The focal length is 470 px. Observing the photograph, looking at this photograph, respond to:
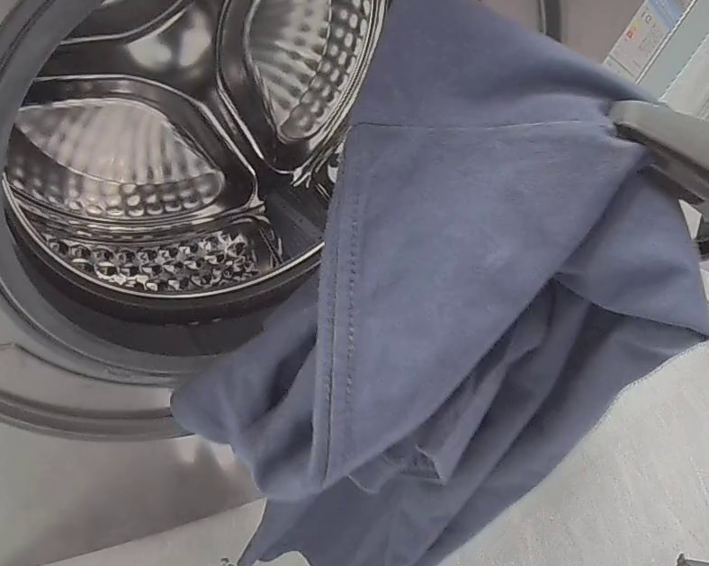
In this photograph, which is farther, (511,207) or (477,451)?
(477,451)

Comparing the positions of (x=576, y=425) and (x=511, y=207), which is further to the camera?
(x=576, y=425)

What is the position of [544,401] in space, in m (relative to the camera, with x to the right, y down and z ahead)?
(0.083, 0.052, 0.189)

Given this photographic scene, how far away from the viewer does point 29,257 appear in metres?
0.279

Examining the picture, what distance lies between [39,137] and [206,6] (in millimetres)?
218

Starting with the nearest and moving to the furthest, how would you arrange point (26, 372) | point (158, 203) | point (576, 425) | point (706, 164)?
point (706, 164)
point (576, 425)
point (26, 372)
point (158, 203)

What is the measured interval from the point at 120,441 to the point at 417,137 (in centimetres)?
34.6

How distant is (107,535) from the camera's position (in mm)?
461

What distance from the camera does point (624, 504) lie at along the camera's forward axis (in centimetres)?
80.7

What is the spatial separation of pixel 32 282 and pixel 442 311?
9.34 inches

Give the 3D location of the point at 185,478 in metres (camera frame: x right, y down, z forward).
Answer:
(-0.184, 0.200, 0.463)

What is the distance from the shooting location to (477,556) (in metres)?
0.625

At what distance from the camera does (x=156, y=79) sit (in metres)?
0.468

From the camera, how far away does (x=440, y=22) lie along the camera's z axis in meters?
0.152

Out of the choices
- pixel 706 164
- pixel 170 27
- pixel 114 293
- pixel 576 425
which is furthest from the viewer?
pixel 170 27

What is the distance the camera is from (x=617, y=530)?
746 mm

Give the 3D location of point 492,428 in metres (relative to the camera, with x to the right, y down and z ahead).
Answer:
(0.060, 0.065, 0.194)

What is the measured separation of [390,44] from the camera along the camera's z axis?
15.5 centimetres

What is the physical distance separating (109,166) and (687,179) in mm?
551

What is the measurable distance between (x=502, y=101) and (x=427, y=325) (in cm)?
8.2

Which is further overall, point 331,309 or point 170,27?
point 170,27

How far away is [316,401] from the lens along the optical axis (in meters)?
0.148

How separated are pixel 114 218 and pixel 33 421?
0.313m
